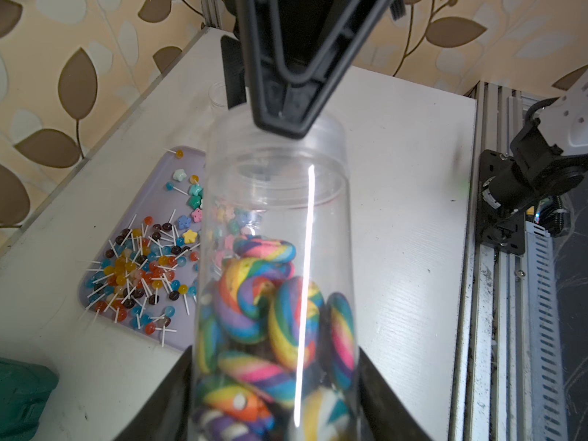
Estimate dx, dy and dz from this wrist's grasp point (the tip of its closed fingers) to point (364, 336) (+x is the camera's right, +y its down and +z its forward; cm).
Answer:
(10.6, 10.4, 26.7)

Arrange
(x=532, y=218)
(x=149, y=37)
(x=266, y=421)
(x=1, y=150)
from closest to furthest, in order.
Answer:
(x=266, y=421), (x=1, y=150), (x=532, y=218), (x=149, y=37)

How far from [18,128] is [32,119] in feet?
0.086

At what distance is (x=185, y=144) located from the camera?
19.20 inches

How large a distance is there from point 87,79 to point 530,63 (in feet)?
2.985

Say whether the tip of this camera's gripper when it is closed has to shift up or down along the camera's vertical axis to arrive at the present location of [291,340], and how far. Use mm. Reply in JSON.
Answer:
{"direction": "up", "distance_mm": 18}

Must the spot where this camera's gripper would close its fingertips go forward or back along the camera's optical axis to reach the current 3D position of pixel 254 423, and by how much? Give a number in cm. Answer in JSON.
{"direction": "back", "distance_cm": 3.0}

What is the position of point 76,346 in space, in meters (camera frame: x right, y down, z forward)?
(-0.308, 0.167, 0.325)

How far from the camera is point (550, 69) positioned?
0.566 meters

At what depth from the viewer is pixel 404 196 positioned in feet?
1.533

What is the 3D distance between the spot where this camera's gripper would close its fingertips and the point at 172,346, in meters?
0.312

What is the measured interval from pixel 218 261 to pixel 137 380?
0.356m

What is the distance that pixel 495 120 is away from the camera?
56.4 centimetres

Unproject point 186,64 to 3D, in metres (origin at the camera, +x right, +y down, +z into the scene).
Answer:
(-0.271, -0.367, 0.597)

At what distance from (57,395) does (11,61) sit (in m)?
0.455

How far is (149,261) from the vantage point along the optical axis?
37.2cm

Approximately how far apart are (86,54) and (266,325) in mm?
612

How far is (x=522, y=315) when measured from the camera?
0.387m

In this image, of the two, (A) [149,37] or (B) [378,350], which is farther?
(A) [149,37]

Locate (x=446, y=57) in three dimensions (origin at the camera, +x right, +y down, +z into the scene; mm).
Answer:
(353, -356, 606)

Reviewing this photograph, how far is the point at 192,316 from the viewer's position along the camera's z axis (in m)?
0.351

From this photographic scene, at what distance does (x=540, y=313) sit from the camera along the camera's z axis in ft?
1.280

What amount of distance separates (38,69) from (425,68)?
2.608 feet

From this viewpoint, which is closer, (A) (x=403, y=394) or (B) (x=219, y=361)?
(B) (x=219, y=361)

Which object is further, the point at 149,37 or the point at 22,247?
the point at 149,37

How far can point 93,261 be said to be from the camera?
37.0cm

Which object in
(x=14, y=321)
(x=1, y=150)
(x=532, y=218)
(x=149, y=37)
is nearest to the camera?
(x=14, y=321)
